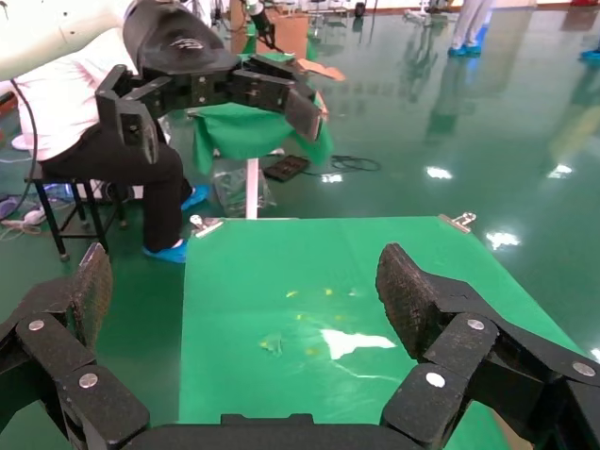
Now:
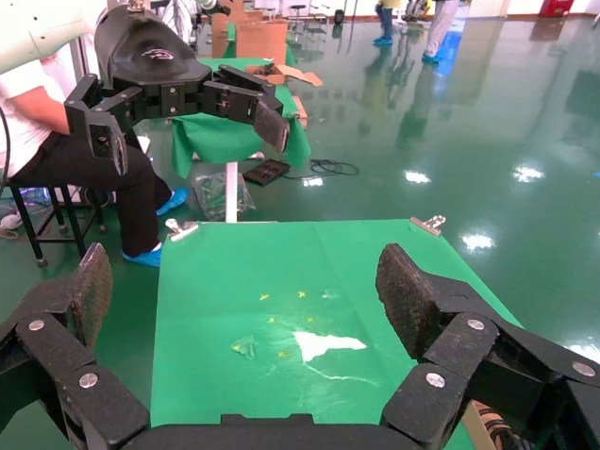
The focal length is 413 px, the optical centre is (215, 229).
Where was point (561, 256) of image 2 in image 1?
[594, 254]
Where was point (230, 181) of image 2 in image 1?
[251, 177]
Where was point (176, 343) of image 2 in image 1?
[204, 339]
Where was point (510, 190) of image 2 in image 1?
[538, 186]
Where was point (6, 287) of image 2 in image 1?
[30, 281]
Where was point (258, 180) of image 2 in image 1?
[278, 176]
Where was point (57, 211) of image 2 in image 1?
[79, 207]
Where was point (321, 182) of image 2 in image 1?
[341, 178]
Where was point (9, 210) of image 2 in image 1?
[33, 206]
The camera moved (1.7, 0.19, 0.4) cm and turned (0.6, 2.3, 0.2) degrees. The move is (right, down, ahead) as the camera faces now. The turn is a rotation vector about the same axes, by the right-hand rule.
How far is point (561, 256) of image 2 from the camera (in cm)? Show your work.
In image 1: (594, 254)
Lens distortion: small
Corrected for the turn = (594, 254) rotated by (-0.6, -2.3, -0.2) degrees = (565, 256)
Parallax in x = 565 - 561 = 4 px, too small to triangulate
Depth ≈ 209.5 cm
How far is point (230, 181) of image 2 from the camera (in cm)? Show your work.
In image 1: (251, 177)
Lens distortion: small
Corrected for the turn = (251, 177) rotated by (-0.6, -2.3, -0.2) degrees = (234, 181)
Parallax in x = 234 - 230 = 4 px, too small to triangulate
Depth ≈ 211.2 cm
